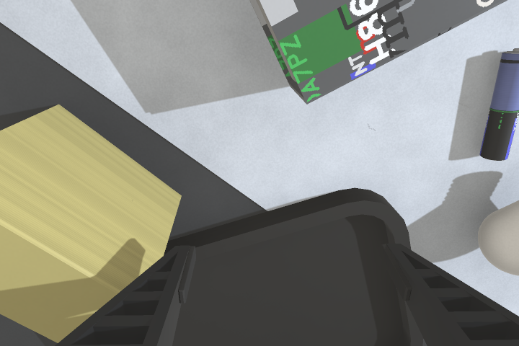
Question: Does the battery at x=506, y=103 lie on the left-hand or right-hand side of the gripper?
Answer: From what I can see, right.

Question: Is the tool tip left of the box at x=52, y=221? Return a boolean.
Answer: False

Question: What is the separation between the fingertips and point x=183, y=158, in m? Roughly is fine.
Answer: approx 0.07 m

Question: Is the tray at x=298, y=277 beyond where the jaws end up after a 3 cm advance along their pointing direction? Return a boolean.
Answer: True

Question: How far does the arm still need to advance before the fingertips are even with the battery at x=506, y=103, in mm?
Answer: Still 54 mm.

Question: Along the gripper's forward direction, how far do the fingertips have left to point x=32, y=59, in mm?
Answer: Point x=32, y=59: 55 mm.

